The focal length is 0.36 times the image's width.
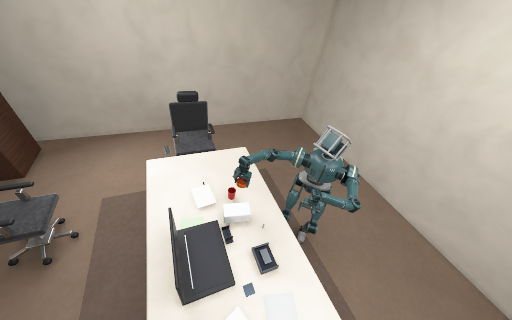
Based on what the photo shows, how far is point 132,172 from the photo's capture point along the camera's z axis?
9.085 feet

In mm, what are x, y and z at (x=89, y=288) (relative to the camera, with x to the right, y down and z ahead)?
(-1452, 1120, 1726)

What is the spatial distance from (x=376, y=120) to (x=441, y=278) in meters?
2.084

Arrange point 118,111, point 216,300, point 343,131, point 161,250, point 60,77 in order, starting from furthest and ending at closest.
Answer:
1. point 343,131
2. point 118,111
3. point 60,77
4. point 161,250
5. point 216,300

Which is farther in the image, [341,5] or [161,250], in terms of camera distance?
[341,5]

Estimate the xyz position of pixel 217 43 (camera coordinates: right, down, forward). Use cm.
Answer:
(-58.8, -178.1, 302.6)

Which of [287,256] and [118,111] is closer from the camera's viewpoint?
[287,256]

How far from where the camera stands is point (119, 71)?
2.797 meters

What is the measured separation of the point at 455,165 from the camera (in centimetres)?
220.7

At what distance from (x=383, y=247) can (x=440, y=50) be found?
7.651 feet

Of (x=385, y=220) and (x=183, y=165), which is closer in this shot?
(x=183, y=165)

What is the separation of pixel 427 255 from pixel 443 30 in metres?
2.574

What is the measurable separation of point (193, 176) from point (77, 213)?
1.520 meters

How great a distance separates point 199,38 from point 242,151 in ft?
6.297

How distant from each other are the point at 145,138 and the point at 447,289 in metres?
4.490

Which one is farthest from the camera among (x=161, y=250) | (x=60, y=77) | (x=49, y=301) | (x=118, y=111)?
(x=118, y=111)

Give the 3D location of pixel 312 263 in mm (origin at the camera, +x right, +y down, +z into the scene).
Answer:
(613, 1122, 2147)

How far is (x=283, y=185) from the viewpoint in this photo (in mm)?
2969

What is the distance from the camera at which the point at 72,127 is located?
3.035 meters

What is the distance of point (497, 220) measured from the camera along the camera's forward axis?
197.2 cm

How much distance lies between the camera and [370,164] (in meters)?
3.183

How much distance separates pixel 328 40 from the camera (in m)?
3.584

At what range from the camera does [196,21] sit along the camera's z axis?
2.753m
